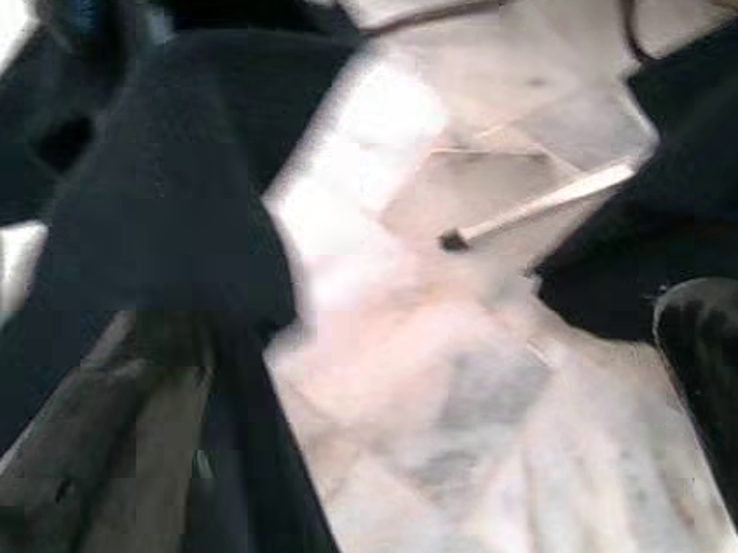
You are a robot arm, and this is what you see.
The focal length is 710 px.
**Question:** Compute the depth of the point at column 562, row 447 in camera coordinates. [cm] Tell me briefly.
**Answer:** It's 95.7cm away.

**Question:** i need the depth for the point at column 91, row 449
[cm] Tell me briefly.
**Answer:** 6.4cm, roughly.

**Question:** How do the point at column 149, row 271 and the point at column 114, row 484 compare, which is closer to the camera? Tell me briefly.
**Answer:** The point at column 114, row 484 is closer to the camera.

